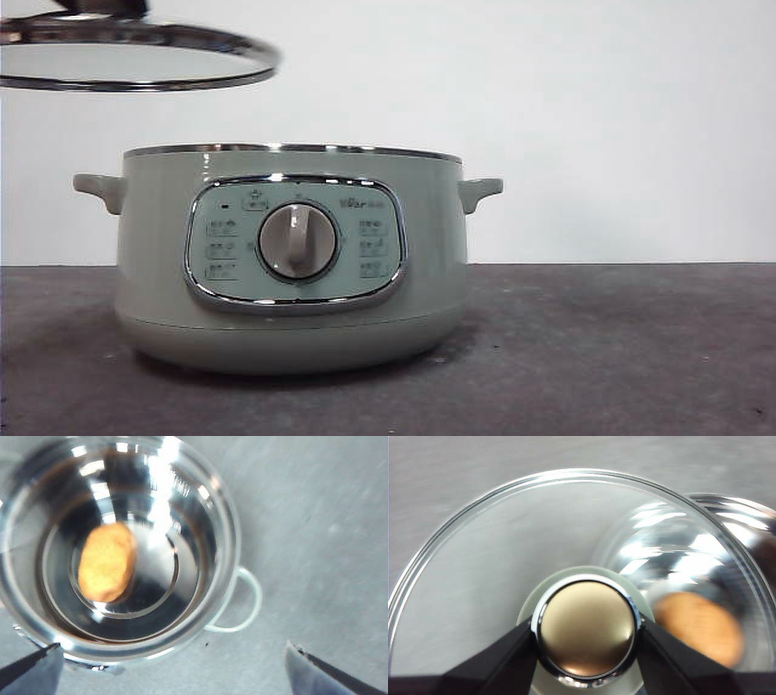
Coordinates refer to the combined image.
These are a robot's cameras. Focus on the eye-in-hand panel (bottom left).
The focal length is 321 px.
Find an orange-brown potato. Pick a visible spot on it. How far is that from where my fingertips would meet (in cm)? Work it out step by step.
Where the fingertips would meet: pixel (180, 651), depth: about 13.4 cm
Orange-brown potato: pixel (108, 561), depth: about 32.8 cm
Forward = object depth - fingertip depth = 32.8 - 13.4 = 19.4 cm
Right of the fingertips: about -7.5 cm
Down from the fingertips: about -5.4 cm
Distance = sqrt(forward^2 + right^2 + down^2) = sqrt(19.4^2 + (-7.5)^2 + (-5.4)^2) = 21.5 cm
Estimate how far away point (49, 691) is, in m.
0.10
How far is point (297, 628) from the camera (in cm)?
44.6
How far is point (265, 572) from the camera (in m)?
0.46
